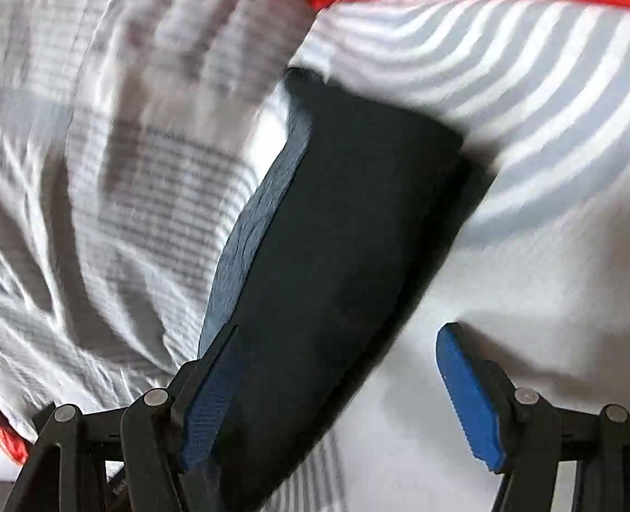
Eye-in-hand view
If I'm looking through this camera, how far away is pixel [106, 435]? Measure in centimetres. 6.8 cm
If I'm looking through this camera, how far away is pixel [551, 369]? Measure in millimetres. 82 mm
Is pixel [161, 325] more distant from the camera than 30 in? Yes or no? no
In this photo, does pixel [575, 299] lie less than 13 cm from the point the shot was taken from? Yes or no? yes
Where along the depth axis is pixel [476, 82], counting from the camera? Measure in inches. 4.2 in
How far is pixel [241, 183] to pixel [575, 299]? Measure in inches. 10.6 in
